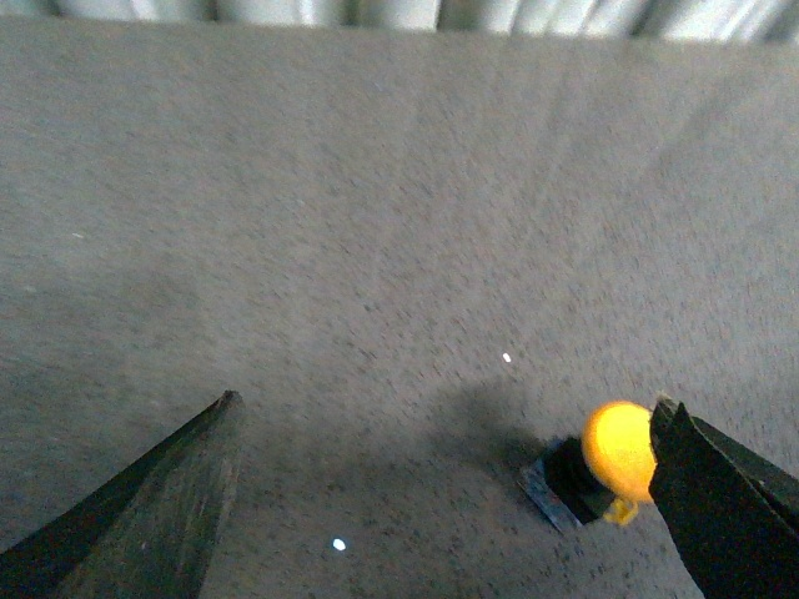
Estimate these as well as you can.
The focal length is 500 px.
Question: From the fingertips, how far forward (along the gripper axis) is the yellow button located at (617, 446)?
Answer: Approximately 2.2 in

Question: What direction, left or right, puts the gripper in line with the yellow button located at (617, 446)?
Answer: Right

